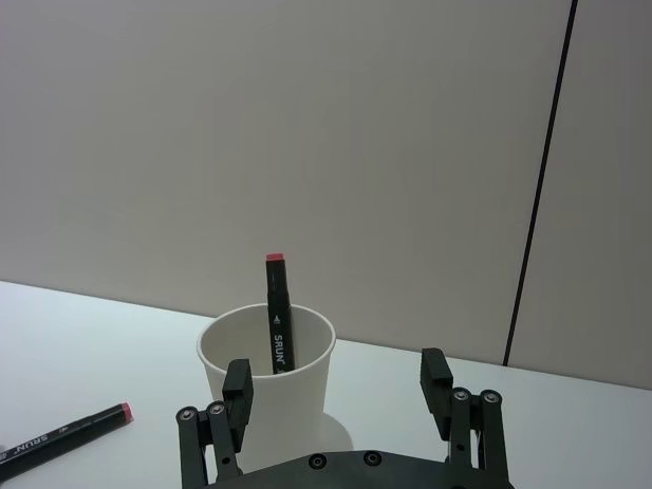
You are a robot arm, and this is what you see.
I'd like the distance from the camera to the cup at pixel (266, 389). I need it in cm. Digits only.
22.5

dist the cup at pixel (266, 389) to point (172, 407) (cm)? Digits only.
18.4

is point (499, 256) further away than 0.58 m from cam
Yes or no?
no

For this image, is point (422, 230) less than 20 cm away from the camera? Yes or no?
no

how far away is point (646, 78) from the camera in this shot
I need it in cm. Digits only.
30.1

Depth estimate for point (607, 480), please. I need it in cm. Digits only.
29.1

